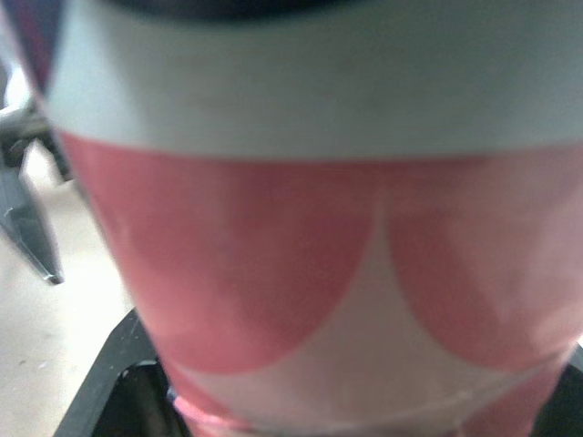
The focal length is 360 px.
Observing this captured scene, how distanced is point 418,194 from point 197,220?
29 mm

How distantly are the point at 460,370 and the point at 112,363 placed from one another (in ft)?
0.191

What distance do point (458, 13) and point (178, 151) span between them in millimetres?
38

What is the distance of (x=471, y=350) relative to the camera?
0.056 m

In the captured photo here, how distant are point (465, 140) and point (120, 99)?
0.045 metres

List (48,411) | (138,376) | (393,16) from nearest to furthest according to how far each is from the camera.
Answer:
(393,16) → (138,376) → (48,411)

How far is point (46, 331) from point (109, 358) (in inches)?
4.87

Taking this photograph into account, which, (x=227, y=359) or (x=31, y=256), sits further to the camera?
(x=31, y=256)

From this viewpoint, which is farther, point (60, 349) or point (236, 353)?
point (60, 349)

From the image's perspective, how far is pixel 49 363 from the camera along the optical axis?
0.471 ft

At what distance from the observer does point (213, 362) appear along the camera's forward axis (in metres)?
0.061

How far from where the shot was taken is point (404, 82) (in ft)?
0.141

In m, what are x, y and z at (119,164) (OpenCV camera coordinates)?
(-0.022, -0.007, 0.046)

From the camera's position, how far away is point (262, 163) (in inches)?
1.68

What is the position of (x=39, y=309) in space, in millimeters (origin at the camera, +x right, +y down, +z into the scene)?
(-119, 42, 166)

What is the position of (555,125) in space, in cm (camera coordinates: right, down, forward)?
(3.6, -1.3, 4.9)

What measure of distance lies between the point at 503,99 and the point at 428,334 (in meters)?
0.034

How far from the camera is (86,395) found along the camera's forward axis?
57mm

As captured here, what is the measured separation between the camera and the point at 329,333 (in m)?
0.053

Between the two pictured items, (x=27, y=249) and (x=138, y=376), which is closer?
(x=138, y=376)

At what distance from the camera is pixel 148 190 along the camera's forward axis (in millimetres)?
46

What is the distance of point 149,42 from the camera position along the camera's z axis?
0.140 feet

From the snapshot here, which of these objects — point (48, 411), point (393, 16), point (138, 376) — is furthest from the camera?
point (48, 411)
